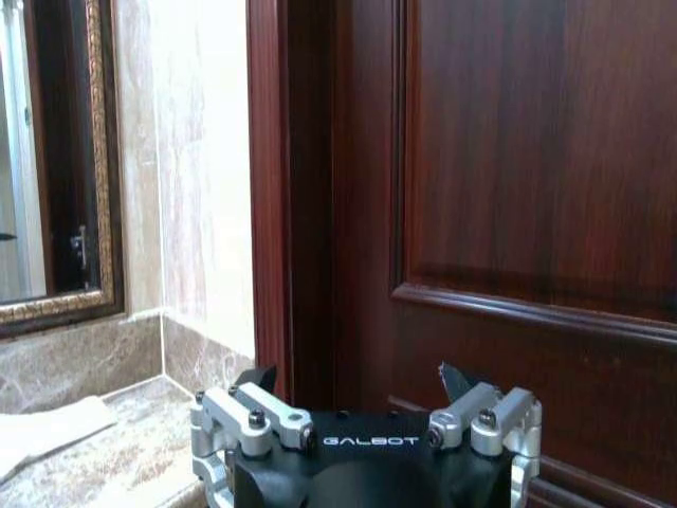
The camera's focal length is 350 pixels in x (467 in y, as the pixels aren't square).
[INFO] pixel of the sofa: sofa not found
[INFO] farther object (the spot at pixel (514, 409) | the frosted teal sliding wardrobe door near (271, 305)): can't see any frosted teal sliding wardrobe door
[INFO] dark door (x, y): (528, 159)
